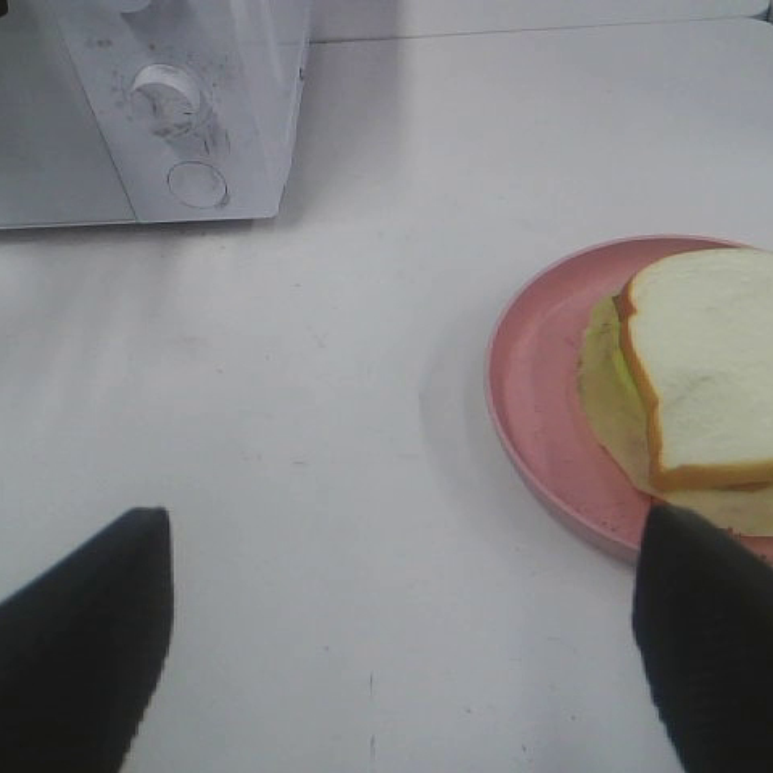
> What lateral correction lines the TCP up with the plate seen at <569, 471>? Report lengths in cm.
right: 8.6
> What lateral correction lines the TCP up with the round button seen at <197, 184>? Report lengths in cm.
left: 12.0
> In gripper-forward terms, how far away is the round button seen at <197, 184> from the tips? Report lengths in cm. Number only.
40.5
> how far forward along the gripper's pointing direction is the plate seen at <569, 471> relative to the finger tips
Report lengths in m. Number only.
0.250
